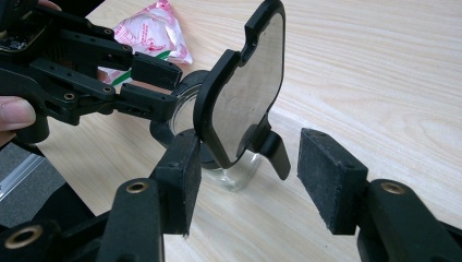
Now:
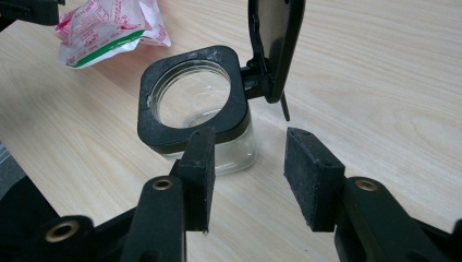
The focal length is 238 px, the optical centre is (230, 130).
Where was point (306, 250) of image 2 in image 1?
[326, 246]
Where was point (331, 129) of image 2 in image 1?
[345, 134]
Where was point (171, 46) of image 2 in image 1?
[192, 63]
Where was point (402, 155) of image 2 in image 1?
[413, 157]
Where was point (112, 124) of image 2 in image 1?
[142, 136]
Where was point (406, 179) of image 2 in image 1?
[418, 179]
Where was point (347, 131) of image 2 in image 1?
[359, 136]
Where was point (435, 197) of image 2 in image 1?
[447, 195]
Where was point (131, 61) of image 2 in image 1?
hidden
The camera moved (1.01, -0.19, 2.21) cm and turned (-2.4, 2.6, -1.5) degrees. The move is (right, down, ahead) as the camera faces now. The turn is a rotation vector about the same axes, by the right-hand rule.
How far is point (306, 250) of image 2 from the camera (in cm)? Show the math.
Match in image 1: (326, 246)
Lens distortion: small
With the camera's turn undone = (326, 246) rotated by (2.4, -2.6, 1.5) degrees = (309, 234)
Disparity in y = 234 - 250 = -16 px
Pixels from centre = 234 - 130 = 104 px
Depth = (focal length * move down - pixels from centre * move ahead) / disparity = (238 * (-0.19) - 104 * 2.21) / (-16) = (-45.22 - 229.84) / (-16) = -275.06 / (-16) = 17.2 cm
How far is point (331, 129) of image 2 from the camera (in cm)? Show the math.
Match in image 1: (345, 134)
Lens distortion: small
With the camera's turn undone = (345, 134) rotated by (2.4, -2.6, 1.5) degrees = (332, 127)
Disparity in y = 127 - 129 = -2 px, too small to triangulate
Depth ≈ 21.5 cm
